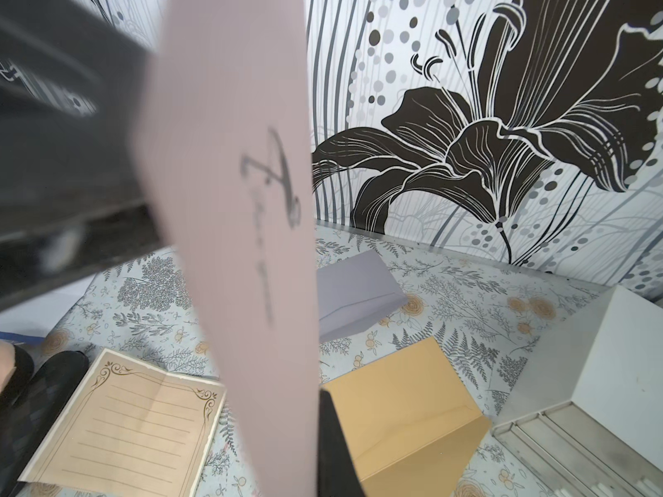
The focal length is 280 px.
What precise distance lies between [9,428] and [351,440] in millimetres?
414

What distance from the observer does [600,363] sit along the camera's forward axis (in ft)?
0.931

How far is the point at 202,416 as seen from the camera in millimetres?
361

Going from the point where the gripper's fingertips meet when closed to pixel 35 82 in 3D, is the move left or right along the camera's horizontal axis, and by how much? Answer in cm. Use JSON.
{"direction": "left", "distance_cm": 4.3}

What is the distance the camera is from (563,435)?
11.41 inches

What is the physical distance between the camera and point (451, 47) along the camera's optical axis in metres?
0.354

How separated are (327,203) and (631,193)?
0.461m

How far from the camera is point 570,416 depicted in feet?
0.895

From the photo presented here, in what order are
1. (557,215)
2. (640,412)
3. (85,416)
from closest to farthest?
(640,412) < (85,416) < (557,215)

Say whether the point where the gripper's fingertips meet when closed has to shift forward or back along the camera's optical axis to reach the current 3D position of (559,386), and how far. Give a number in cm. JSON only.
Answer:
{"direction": "forward", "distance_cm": 20.1}

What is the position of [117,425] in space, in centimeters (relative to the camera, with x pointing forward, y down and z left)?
(33.4, 20.8, 27.2)

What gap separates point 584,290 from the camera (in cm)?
51.1

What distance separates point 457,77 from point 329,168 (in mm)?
234

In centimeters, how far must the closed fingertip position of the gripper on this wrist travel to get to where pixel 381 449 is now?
32.5

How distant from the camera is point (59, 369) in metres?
0.353

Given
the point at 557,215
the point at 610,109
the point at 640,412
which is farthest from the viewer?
the point at 557,215

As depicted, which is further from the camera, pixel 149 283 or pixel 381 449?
pixel 149 283

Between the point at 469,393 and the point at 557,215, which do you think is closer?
the point at 469,393

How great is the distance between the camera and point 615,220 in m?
0.453

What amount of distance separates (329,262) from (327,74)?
0.286 metres

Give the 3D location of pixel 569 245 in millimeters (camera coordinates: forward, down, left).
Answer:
(503, -5, -404)

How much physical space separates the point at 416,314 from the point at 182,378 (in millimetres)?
369

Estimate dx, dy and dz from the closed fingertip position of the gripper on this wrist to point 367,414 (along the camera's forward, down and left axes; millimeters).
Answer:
(281, 156, -52)

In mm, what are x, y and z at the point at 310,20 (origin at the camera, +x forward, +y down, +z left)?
(370, -283, 30)

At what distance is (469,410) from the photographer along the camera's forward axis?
0.386 meters

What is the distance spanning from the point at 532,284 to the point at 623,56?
31.7 cm

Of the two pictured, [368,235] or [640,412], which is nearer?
[640,412]
